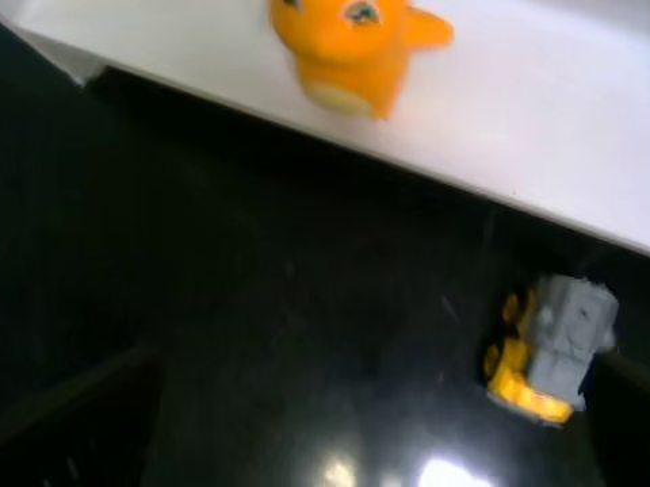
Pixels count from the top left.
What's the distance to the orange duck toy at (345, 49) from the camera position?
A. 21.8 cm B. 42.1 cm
A.
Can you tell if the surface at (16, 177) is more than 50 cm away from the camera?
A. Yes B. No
B.
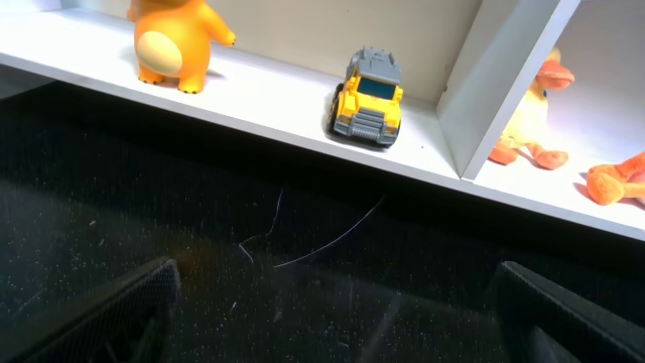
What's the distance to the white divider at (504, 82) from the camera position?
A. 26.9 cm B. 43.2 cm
A.
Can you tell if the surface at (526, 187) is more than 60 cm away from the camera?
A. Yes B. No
B.
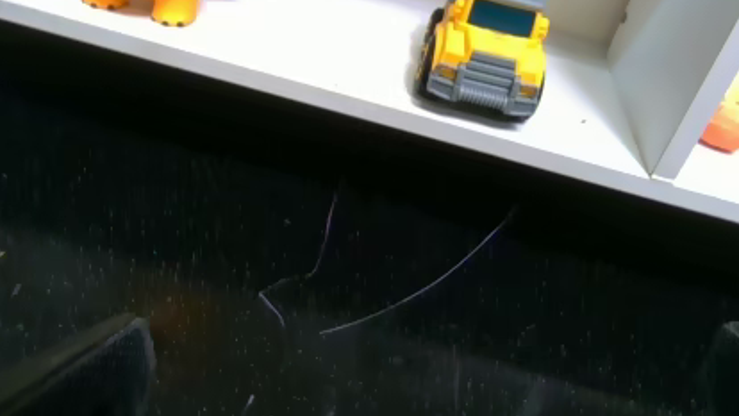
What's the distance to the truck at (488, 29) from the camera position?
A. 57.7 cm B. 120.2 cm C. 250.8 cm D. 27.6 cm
D.
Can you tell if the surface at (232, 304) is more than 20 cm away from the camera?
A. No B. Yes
B.
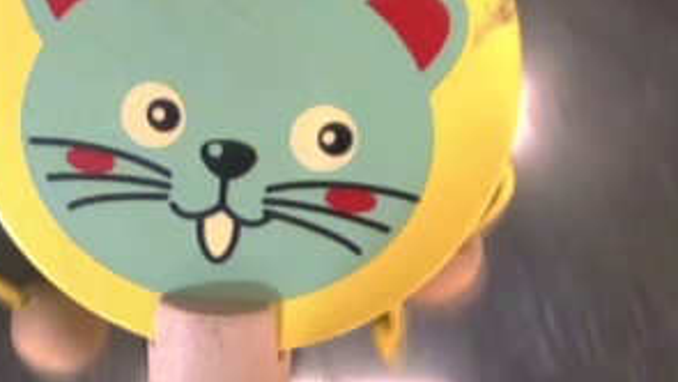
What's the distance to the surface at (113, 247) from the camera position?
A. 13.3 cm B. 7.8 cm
B.
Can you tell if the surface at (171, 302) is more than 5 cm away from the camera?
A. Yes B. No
A.
